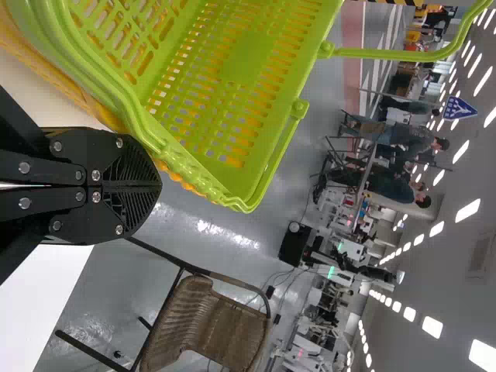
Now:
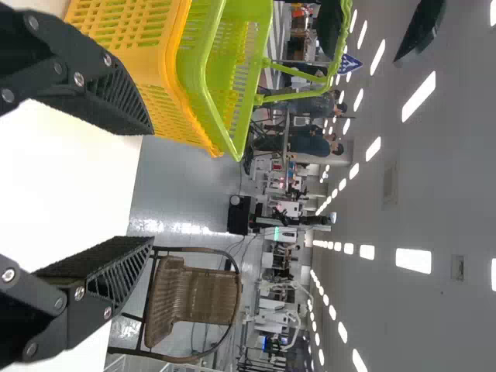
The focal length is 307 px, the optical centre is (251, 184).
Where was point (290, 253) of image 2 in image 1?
[341, 295]
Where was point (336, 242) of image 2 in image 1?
[396, 301]
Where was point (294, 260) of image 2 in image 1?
[343, 305]
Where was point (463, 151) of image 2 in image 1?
out of view
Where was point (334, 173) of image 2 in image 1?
[411, 225]
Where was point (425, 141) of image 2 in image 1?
out of view
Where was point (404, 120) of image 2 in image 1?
out of view
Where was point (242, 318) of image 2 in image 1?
[271, 351]
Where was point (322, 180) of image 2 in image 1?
[395, 229]
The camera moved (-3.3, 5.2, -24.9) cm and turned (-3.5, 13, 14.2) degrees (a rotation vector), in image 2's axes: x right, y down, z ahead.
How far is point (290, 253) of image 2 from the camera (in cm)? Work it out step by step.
Same point in image 1: (341, 295)
Lens distortion: small
With the camera's turn undone = (341, 295) rotated by (3.5, -13, -14.2) degrees = (289, 254)
Shift in x = 289 - 290 = -1 px, too small to triangulate
Depth ≈ 801.0 cm
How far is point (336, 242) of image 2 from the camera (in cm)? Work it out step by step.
Same point in image 1: (396, 301)
Lens distortion: small
With the camera's turn undone = (396, 301) rotated by (3.5, -13, -14.2) degrees = (336, 245)
Shift in y = 245 - 242 = 3 px, too small to triangulate
Depth ≈ 905.5 cm
